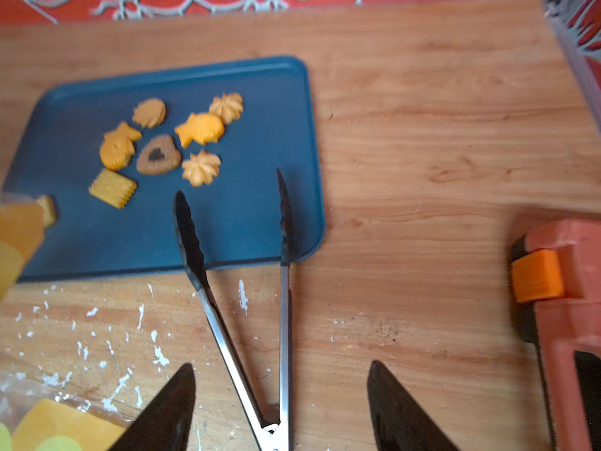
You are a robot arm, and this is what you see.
Query: With x growing to the right, is centre_x minus the cookie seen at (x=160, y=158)'s x less than zero?
Result: no
Query: If this image were displayed mirrored, would the part of the blue tray seen at (x=103, y=240) show up on the right or left half?
Result: right
Query: If the hand sits mid-frame, which side of it, left or right, has more room to spare because of the cookie?
Result: right
